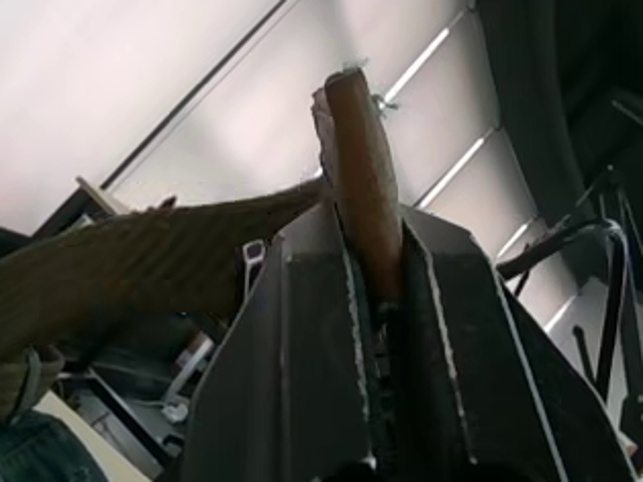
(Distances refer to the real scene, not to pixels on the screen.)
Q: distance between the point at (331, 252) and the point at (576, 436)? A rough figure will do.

0.03 meters.

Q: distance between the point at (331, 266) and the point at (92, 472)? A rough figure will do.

0.49 meters.

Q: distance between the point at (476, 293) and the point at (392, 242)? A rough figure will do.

0.01 meters.

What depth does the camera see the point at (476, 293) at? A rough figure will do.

0.08 meters.

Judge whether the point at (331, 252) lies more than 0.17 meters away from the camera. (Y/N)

N.

